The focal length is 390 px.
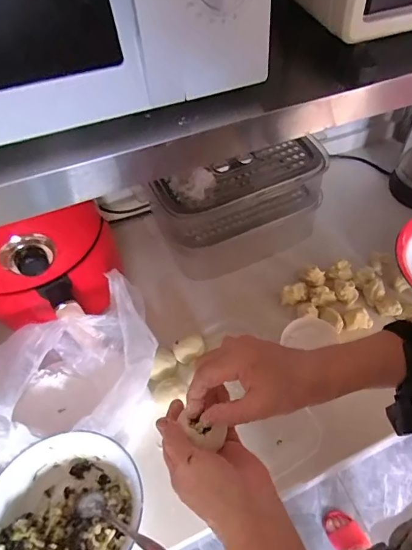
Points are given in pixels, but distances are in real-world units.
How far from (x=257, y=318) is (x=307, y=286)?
0.358ft

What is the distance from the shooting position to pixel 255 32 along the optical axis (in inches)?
12.83

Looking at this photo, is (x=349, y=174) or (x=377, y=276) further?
(x=349, y=174)

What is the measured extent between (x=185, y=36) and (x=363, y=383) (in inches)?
12.66

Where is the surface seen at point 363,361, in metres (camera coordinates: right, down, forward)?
(0.145, 0.080, 0.338)

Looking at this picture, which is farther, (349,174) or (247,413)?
(349,174)

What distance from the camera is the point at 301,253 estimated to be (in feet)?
2.55

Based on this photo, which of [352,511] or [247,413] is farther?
[352,511]

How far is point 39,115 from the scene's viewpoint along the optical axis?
326 millimetres

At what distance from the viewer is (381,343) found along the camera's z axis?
347 mm

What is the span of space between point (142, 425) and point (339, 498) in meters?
0.96

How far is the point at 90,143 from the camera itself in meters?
0.36

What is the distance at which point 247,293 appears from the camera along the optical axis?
0.69 meters

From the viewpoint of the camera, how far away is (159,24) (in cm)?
30.1

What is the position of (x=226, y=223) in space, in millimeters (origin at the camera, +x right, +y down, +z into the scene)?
(41, -91, 710)

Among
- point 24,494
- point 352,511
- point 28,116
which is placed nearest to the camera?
point 28,116

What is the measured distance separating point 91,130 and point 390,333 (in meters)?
0.33

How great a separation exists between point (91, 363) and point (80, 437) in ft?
0.35

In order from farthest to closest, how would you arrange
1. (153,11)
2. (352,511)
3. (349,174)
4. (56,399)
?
(352,511)
(349,174)
(56,399)
(153,11)

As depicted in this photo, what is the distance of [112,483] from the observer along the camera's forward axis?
54.1cm

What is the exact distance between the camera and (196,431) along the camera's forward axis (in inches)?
14.40

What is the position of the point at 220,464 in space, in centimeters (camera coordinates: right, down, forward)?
(1.4, 16.3, 32.5)

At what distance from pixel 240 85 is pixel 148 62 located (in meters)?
0.09
